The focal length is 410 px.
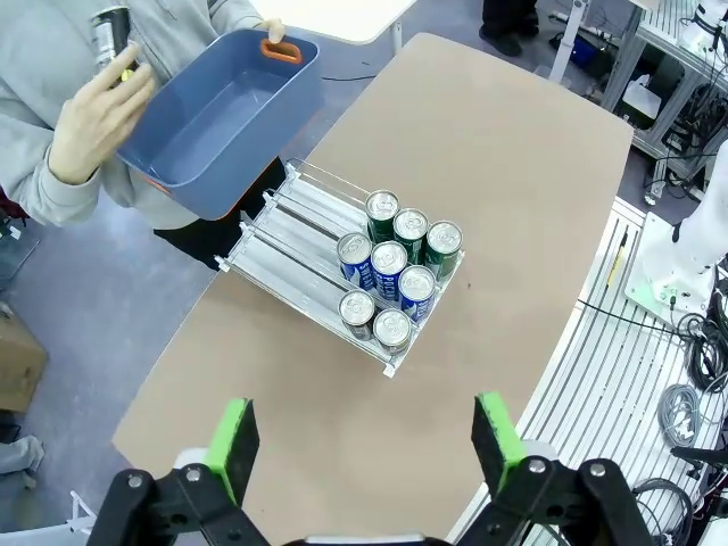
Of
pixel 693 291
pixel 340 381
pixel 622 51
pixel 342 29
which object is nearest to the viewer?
pixel 340 381

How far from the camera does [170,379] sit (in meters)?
0.68

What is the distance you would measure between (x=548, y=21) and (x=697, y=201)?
60.74 inches

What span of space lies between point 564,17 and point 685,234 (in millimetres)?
2404

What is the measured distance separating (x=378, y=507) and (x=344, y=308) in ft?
1.08

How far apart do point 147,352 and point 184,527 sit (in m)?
1.81

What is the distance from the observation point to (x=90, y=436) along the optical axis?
1.49 m

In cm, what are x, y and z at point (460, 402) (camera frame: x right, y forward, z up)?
(15.3, 63.2, -20.4)

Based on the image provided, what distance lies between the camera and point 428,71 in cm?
87.7

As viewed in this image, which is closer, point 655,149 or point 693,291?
point 693,291

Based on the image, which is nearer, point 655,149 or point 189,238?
point 189,238

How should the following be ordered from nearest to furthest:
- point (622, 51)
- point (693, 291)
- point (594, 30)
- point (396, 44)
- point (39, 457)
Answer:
point (693, 291), point (396, 44), point (39, 457), point (622, 51), point (594, 30)

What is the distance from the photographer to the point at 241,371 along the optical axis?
677 millimetres

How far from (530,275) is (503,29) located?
2022 millimetres

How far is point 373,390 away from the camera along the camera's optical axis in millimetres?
650

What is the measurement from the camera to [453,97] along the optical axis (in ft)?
2.76

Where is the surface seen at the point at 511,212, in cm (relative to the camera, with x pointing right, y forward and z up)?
(27.4, 73.5, 12.1)

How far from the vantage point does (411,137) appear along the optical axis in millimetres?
810

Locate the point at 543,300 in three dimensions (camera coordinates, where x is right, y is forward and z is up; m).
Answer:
(0.311, 0.675, -0.043)

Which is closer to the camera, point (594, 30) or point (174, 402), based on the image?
point (174, 402)

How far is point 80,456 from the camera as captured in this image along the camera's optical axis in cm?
145.2

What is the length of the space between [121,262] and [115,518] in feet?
6.82

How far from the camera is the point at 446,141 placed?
31.50 inches
